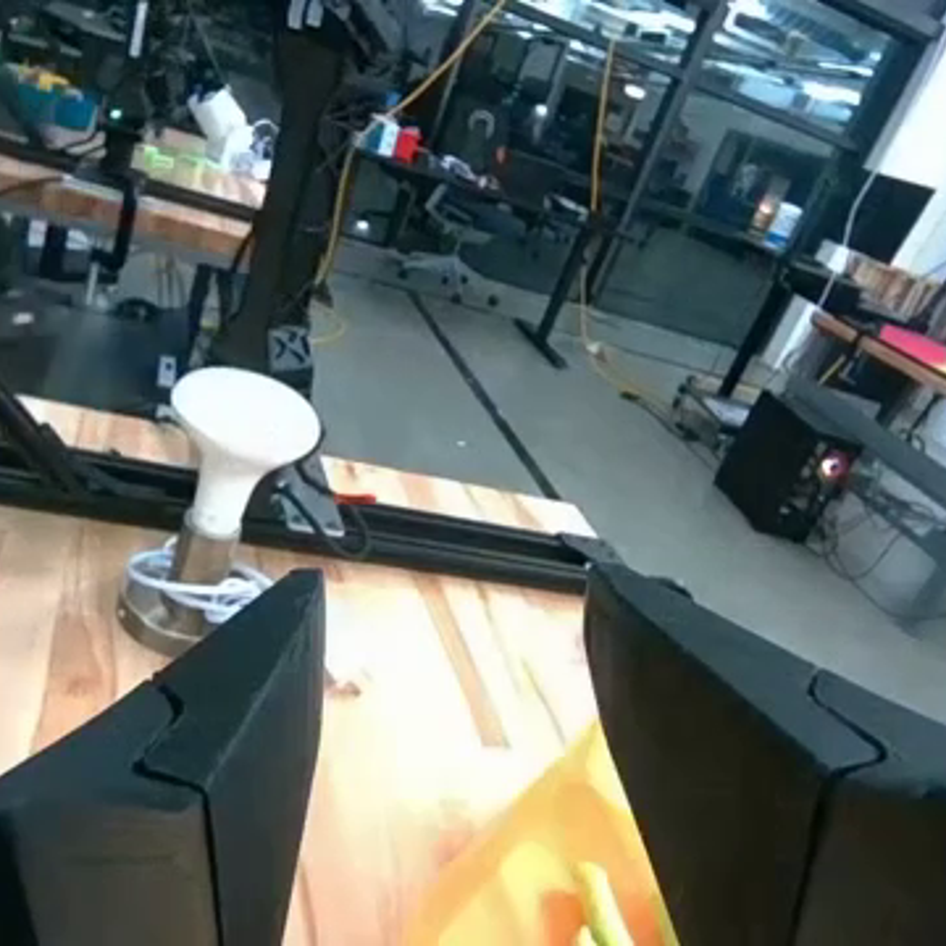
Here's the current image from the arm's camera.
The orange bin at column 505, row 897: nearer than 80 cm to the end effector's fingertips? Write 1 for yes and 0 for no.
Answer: 1
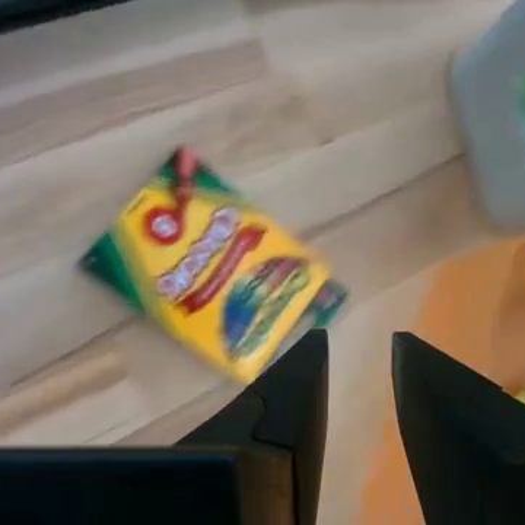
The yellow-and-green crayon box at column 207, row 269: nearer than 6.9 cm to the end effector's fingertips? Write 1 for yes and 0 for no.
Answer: 0
